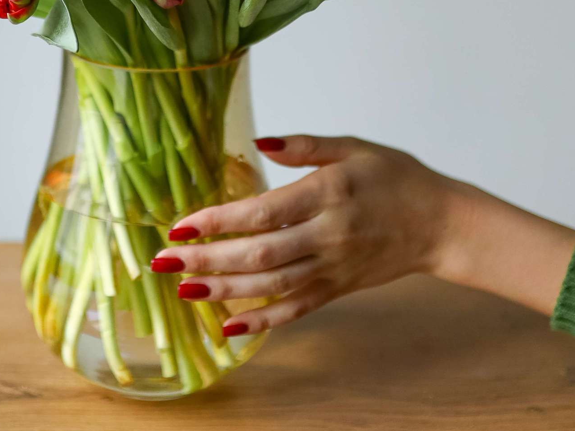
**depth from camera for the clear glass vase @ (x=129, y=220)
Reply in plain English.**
Along the camera's viewing axis, the clear glass vase @ (x=129, y=220) is 106.0 centimetres out.

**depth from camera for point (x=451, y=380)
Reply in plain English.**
Along the camera's viewing axis, point (x=451, y=380) is 115.7 centimetres out.

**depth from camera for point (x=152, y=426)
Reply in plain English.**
Along the camera's viewing axis, point (x=152, y=426) is 109.8 centimetres out.

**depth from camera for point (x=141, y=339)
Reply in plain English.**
Along the camera's viewing axis, point (x=141, y=339) is 107.1 centimetres out.

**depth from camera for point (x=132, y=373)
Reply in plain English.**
Along the camera's viewing axis, point (x=132, y=373) is 107.9 centimetres out.

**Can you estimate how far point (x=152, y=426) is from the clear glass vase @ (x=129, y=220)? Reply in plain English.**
Point (x=152, y=426) lies at a distance from the clear glass vase @ (x=129, y=220) of about 13.5 centimetres.

